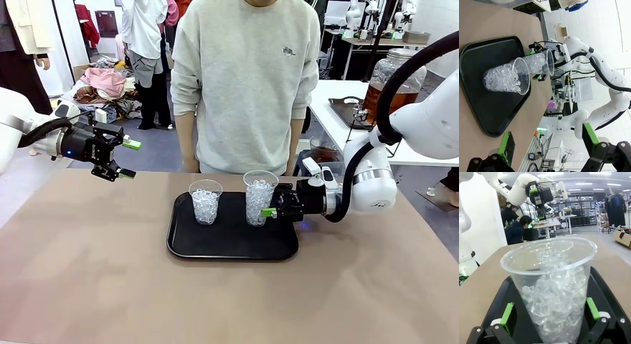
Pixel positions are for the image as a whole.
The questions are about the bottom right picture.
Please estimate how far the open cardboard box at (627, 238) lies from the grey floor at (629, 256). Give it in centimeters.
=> About 53.2 cm.
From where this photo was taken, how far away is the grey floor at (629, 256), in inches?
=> About 88.8 in.
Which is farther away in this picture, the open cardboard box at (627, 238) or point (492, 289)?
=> The open cardboard box at (627, 238).
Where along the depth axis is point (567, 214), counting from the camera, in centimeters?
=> About 423.4 cm.
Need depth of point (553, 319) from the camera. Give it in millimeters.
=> About 106 mm.
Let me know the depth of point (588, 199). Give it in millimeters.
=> About 5233 mm.
